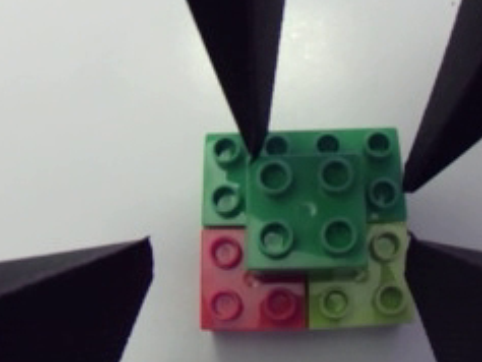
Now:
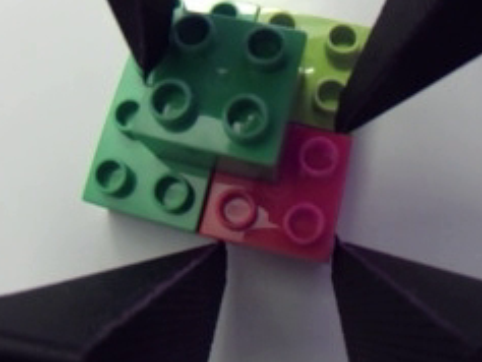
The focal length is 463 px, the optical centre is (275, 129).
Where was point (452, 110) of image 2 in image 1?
[457, 200]
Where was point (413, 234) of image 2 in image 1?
hidden
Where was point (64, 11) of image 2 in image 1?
[124, 97]
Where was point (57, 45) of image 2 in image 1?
[119, 128]
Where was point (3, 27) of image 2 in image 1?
[67, 105]
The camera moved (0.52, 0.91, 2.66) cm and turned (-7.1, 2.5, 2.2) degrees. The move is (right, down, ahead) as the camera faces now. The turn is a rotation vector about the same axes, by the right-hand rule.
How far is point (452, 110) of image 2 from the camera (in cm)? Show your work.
In image 1: (457, 200)
Lens distortion: too large to triangulate
Depth by eye: about 13.3 cm
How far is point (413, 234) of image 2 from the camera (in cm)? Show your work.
In image 1: hidden, so can't triangulate
Depth by eye: about 12.2 cm
